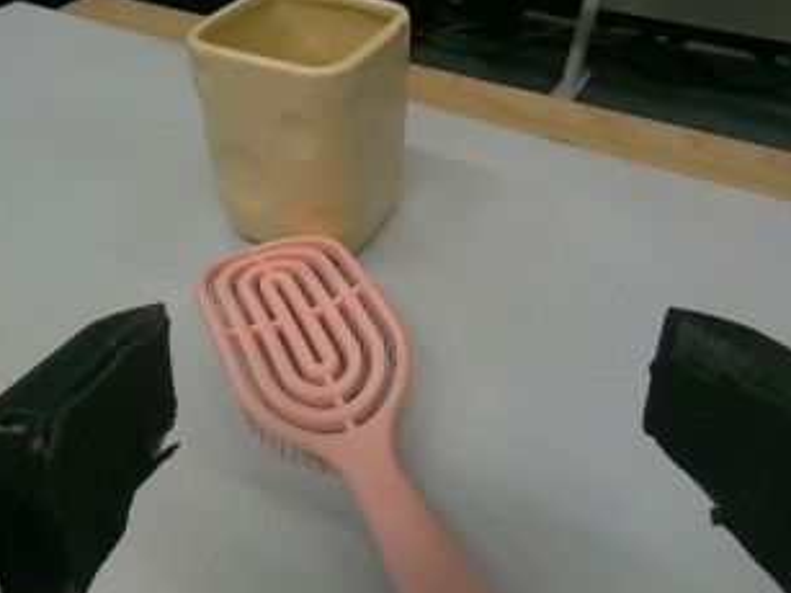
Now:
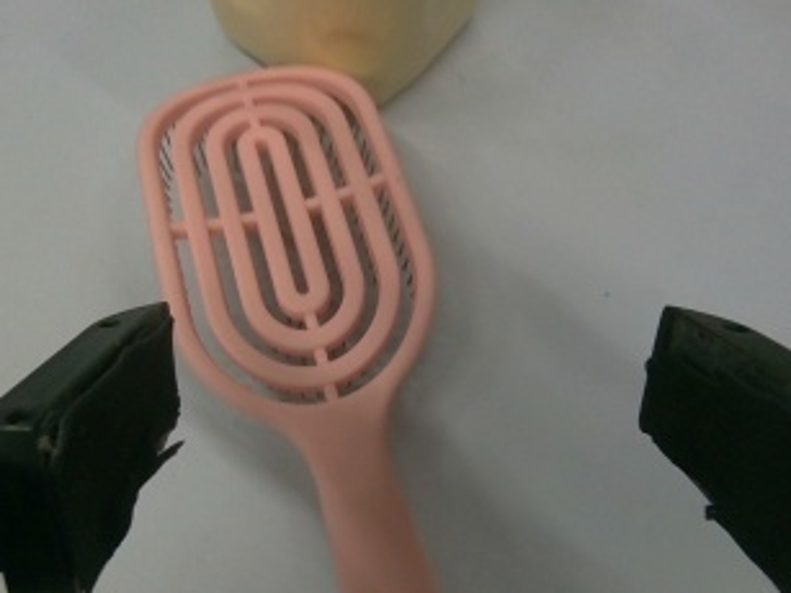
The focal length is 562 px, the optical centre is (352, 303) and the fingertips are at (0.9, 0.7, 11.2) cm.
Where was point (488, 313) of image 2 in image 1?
[448, 377]
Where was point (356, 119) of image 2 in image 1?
[337, 261]
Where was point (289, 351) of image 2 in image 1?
[317, 401]
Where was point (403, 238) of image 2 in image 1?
[381, 321]
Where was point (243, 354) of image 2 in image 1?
[287, 405]
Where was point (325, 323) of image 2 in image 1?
[339, 380]
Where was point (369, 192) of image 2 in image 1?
[353, 297]
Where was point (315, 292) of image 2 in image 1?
[328, 361]
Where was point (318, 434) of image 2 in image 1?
[346, 453]
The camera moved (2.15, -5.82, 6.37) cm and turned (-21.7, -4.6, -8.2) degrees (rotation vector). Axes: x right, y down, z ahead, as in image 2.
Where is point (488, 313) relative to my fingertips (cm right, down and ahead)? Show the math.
Match in image 1: (448, 377)
Lens distortion: small
Without the rotation = (448, 377) rotated by (21.7, 4.6, 8.2) degrees = (501, 178)
Parallax in y = 178 - 313 = -135 px
Pixels from centre = 178 - 303 = -125 px
Depth = (focal length * move down - pixels from centre * move ahead) / parallax = (562 * (-5.82) - (-125) * 6.37) / (-135) = (-3270.84 - (-796.25)) / (-135) = -2474.59 / (-135) = 18.3 cm
Right of the camera = (x - centre x) * depth / focal length = (488 - 352) * 18.3 / 562 = 4.4 cm
Down from the camera = (y - centre y) * depth / focal length = (313 - 303) * 18.3 / 562 = 0.3 cm
Offset = (right, down, depth) - fingertips = (4.4, 0.3, 18.3) - (0.9, 0.7, 11.2) = (3.5, -0.4, 7.1) cm
If I closed now, would that point be between the fingertips? no
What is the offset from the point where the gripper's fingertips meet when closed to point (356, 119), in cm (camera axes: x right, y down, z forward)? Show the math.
Match in image 1: (337, 261)
Lens distortion: small
Without the rotation = (337, 261) rotated by (21.7, 4.6, 8.2) degrees = (407, 31)
Parallax in y = 31 - 119 = -88 px
Pixels from centre = 31 - 303 = -272 px
Depth = (focal length * move down - pixels from centre * move ahead) / parallax = (562 * (-5.82) - (-272) * 6.37) / (-88) = (-3270.84 - (-1732.64)) / (-88) = -1538.2 / (-88) = 17.5 cm
Right of the camera = (x - centre x) * depth / focal length = (356 - 352) * 17.5 / 562 = 0.1 cm
Down from the camera = (y - centre y) * depth / focal length = (119 - 303) * 17.5 / 562 = -5.7 cm
Offset = (right, down, depth) - fingertips = (0.1, -5.7, 17.5) - (0.9, 0.7, 11.2) = (-0.8, -6.4, 6.3) cm
If I closed now, would that point be between the fingertips? no
